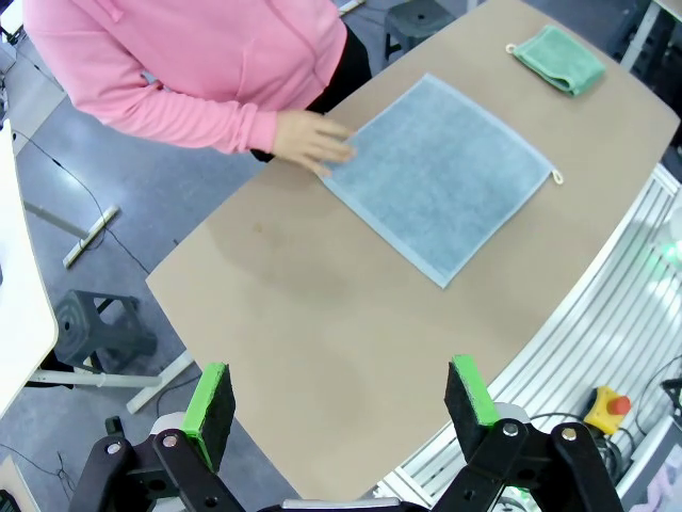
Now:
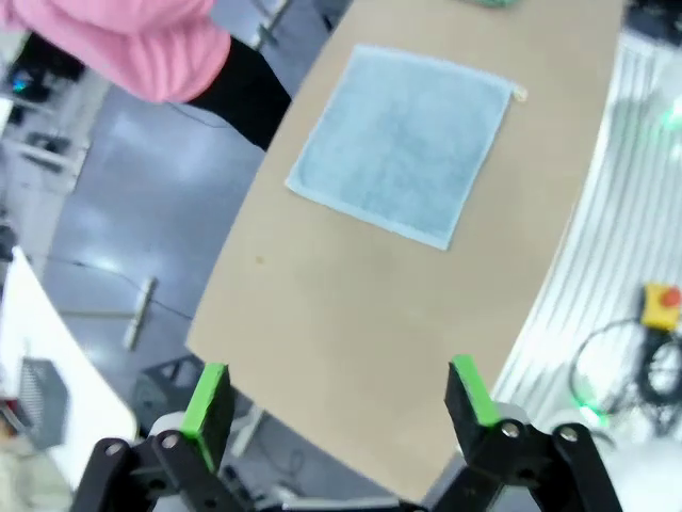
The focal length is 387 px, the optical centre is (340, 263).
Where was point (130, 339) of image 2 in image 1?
[72, 257]
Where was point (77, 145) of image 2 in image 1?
hidden
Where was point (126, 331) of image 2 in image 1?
[73, 248]
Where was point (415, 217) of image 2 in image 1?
[425, 247]
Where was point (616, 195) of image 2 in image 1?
[601, 300]
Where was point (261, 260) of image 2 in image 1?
[259, 229]
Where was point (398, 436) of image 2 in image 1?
[332, 447]
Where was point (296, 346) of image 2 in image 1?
[263, 324]
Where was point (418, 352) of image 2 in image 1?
[382, 373]
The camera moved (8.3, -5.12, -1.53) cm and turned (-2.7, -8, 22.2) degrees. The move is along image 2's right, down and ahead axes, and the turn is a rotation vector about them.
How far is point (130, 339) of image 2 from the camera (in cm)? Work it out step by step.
In image 1: (72, 257)
Lens distortion: too large to triangulate
Depth ≈ 211.1 cm
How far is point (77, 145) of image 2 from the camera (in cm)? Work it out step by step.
In image 1: hidden, so can't triangulate
Depth ≈ 274.4 cm
